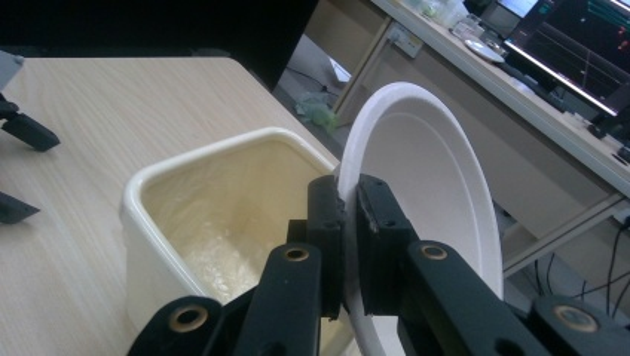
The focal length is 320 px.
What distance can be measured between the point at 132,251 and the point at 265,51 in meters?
1.257

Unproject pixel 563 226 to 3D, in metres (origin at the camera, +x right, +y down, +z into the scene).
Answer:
(0.994, 0.194, 1.277)

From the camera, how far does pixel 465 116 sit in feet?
4.503

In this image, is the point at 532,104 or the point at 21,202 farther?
the point at 532,104

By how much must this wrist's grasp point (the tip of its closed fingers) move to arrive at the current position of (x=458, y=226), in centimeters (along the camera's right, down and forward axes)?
(8.6, 2.5, 9.9)

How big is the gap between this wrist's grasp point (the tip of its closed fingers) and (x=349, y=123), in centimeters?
177.5

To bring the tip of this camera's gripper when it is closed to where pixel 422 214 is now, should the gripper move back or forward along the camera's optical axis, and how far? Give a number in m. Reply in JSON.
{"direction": "forward", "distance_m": 0.101}

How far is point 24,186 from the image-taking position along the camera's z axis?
0.302 meters

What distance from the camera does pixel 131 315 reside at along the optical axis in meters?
0.261

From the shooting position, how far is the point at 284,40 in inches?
52.43

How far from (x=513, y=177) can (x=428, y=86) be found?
0.524 m

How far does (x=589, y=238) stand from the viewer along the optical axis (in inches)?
49.73

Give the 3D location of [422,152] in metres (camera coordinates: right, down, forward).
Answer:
(0.068, -0.016, 0.204)

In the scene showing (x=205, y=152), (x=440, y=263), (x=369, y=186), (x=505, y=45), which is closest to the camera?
(x=440, y=263)

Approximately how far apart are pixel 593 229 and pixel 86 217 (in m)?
1.612

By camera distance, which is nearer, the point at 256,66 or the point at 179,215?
the point at 179,215

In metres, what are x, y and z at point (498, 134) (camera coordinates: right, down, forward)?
(0.756, -0.179, 1.320)

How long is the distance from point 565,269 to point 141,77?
220.0cm

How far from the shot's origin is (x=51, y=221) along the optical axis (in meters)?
0.291

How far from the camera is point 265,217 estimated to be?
0.337 m

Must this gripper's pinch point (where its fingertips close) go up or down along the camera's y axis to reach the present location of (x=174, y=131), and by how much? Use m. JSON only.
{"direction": "up", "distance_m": 0.069}

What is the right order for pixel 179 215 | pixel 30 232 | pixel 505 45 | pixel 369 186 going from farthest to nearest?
pixel 505 45 > pixel 30 232 > pixel 179 215 > pixel 369 186

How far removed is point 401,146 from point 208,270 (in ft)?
0.741

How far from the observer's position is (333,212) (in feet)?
0.273

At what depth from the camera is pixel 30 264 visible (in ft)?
0.861

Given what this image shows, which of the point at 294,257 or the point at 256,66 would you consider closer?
the point at 294,257

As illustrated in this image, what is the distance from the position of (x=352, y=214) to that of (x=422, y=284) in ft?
0.117
